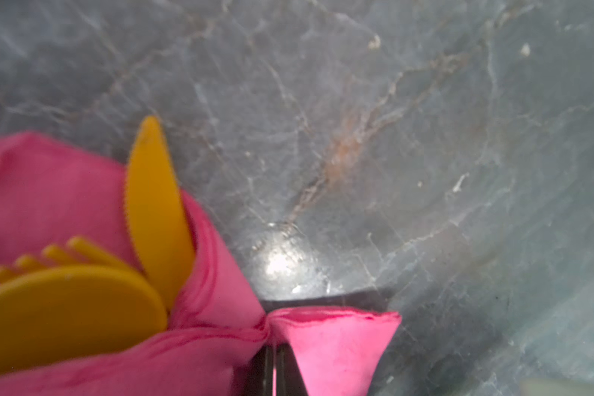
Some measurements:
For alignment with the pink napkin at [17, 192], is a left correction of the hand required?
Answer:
Yes.
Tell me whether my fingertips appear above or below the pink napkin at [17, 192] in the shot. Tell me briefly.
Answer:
The fingertips appear below the pink napkin at [17, 192] in the shot.
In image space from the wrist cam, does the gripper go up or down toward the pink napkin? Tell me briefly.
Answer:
That's a move up.
